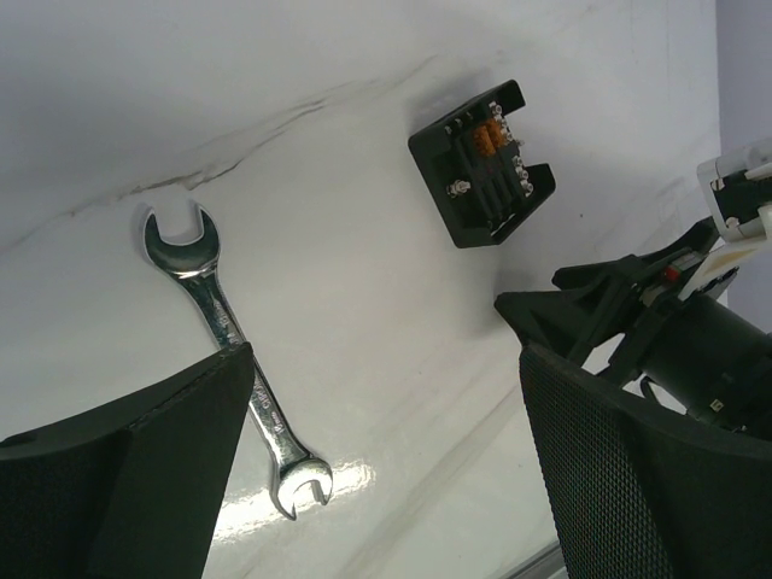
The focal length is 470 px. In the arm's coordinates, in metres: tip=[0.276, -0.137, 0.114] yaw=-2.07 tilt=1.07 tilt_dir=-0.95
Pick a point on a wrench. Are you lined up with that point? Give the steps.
Wrench: at (188, 264)
Spot straight below the gripper: (239, 333)
Gap right in the picture ~ -0.026 m
Gap up in the picture ~ 0.033 m
Picture right, in the arm's axes = (cos(yaw), sin(yaw)) = (cos(-2.07), sin(-2.07)) = (-0.479, -0.878)
Picture up, in the arm's axes = (-sin(yaw), cos(yaw)) = (0.878, -0.479)
Move = gap right * picture right + gap up * picture up = -0.026 * (-0.479, -0.878) + 0.033 * (0.878, -0.479) = (0.041, 0.007) m
Target = tip + move = (0.276, -0.137) + (0.041, 0.007) = (0.317, -0.130) m
Length of the move = sqrt(0.041**2 + 0.007**2) = 0.042 m
Lined up (within 0.02 m)? 0.042 >= 0.02, so no
